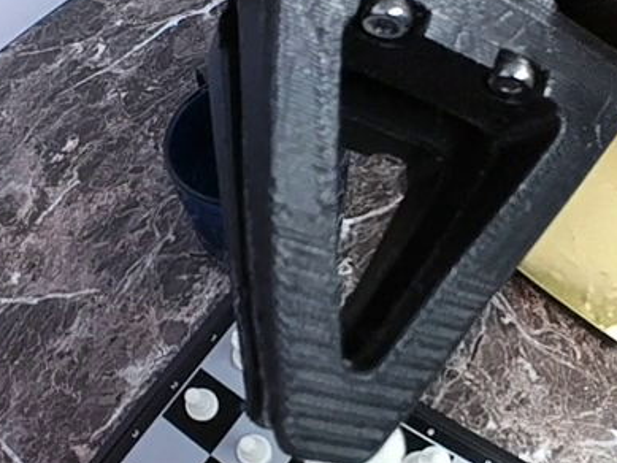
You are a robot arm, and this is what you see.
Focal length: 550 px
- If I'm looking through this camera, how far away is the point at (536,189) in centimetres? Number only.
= 8.0
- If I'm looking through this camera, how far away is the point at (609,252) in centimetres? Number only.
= 29.9
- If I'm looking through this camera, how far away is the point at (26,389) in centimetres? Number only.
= 27.5
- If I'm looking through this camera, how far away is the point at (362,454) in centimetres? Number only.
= 8.0
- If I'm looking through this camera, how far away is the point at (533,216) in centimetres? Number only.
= 8.1
